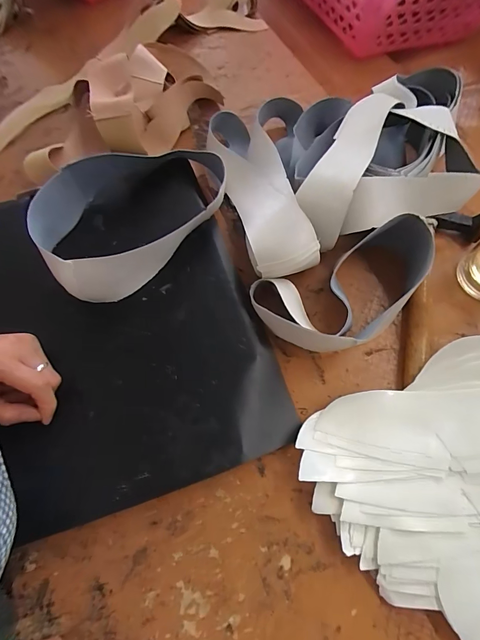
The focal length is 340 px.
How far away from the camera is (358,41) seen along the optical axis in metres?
0.564

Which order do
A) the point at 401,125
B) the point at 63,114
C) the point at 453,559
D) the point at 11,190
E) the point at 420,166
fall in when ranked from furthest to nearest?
the point at 63,114, the point at 11,190, the point at 401,125, the point at 420,166, the point at 453,559

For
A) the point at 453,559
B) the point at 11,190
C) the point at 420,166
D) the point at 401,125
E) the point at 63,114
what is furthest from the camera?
the point at 63,114

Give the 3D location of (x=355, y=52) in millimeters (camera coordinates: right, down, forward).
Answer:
(197, -454, 581)

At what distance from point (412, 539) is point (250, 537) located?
14.1cm

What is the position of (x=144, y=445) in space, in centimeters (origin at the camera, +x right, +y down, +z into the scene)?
(-9.2, 12.1, 32.9)

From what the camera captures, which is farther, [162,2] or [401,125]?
[162,2]

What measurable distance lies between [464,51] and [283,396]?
72.5cm

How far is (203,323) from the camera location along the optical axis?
380 mm

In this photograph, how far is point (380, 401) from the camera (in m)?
0.344

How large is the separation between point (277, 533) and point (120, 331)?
0.256 m

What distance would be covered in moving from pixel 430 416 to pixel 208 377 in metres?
0.219

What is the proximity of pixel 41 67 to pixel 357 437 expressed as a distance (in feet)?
2.476

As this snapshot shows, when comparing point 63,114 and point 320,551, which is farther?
point 63,114

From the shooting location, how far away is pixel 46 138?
0.514m

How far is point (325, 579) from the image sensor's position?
300mm

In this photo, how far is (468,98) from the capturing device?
55.8 cm

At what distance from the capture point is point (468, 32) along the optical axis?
59.6 cm

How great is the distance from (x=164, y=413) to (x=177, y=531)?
0.107 metres

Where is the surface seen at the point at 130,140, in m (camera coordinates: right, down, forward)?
(-0.151, -0.247, 0.471)

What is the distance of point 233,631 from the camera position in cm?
28.9

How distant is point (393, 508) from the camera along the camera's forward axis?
0.989 feet

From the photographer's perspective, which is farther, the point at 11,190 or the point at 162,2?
the point at 162,2
